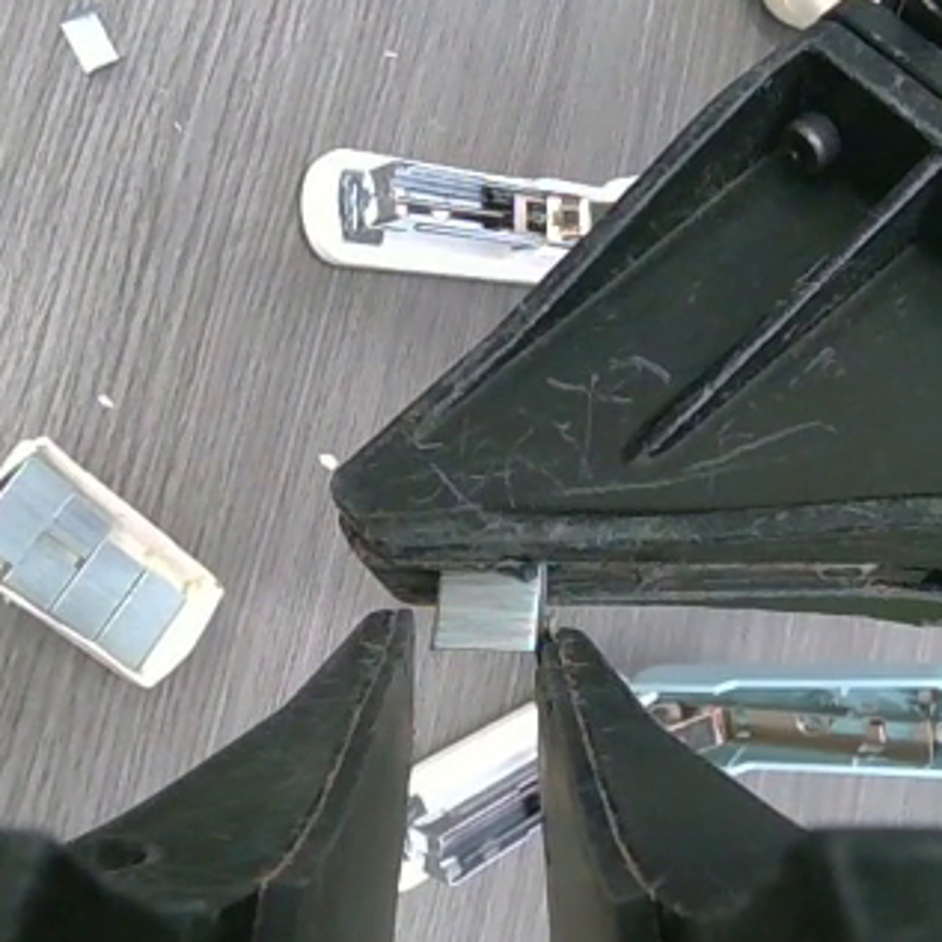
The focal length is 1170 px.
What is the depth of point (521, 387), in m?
0.14
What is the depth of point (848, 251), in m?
0.13
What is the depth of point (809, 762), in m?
0.33
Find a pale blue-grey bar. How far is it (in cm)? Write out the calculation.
Pixel: (815, 723)
Endpoints: (806, 770), (807, 677)
Span in pixels = √((807 − 806)² + (770 − 677)²) = 93 px
Actual span ≈ 2.7 cm
Depth = focal length × actual span ÷ span in pixels = 1170 × 2.7 ÷ 93 = 34.0 cm
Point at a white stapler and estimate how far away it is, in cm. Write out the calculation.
Pixel: (426, 215)
Endpoints: (456, 276), (467, 170)
Span in pixels = √((467 − 456)² + (276 − 170)²) = 107 px
Actual span ≈ 2.9 cm
Depth = focal length × actual span ÷ span in pixels = 1170 × 2.9 ÷ 107 = 31.7 cm
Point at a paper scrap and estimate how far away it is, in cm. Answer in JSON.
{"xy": [87, 37], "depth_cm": 26.7}
